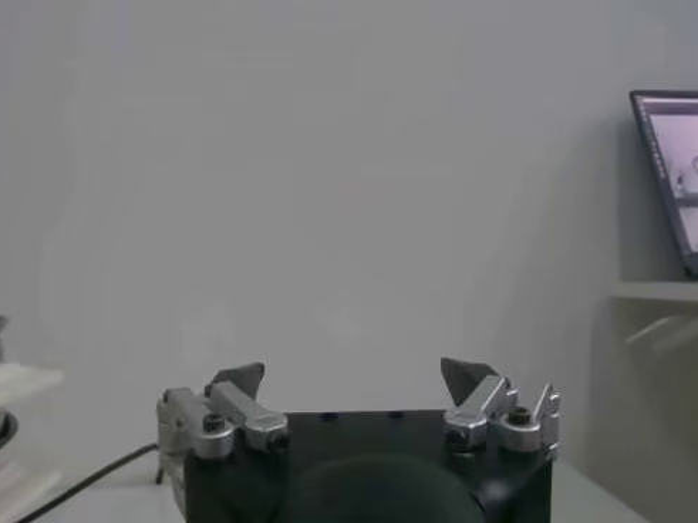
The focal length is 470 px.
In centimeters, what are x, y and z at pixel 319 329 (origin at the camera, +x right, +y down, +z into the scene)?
(-3.7, 8.2, 56.9)

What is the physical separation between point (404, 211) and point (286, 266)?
0.161 meters

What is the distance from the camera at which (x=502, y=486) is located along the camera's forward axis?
13.0 cm

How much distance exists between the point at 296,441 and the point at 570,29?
667mm

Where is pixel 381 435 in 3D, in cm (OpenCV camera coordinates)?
(1.1, 5.9, 15.7)

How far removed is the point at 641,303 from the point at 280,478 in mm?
611

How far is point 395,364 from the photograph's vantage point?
577 mm

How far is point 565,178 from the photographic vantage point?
2.003ft

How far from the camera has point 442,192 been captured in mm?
592

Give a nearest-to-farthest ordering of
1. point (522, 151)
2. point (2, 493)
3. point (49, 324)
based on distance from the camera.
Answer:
point (2, 493) < point (49, 324) < point (522, 151)

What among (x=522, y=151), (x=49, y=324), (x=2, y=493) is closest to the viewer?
(x=2, y=493)

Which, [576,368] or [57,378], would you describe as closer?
[57,378]

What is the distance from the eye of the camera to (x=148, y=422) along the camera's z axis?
542 millimetres

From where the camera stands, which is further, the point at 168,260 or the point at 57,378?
the point at 168,260

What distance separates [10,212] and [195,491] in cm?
55.1

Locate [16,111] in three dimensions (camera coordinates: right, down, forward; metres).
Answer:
(-0.389, -0.175, 0.539)

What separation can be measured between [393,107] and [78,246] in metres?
0.414

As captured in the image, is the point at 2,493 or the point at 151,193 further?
the point at 151,193

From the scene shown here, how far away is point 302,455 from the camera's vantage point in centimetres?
14.4

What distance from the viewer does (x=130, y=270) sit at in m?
0.548

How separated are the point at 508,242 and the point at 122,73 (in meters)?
0.514

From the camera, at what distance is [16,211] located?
537 mm

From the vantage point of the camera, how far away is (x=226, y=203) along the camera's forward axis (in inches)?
22.12
